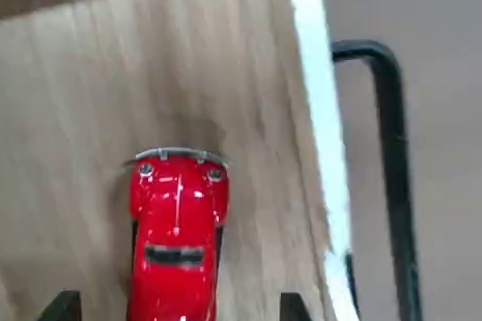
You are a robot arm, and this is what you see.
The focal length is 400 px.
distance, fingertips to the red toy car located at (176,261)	1.6 centimetres.
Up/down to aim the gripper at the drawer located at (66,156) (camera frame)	Up.
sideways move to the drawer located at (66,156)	5.8 centimetres left.
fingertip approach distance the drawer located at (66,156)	4.3 centimetres.
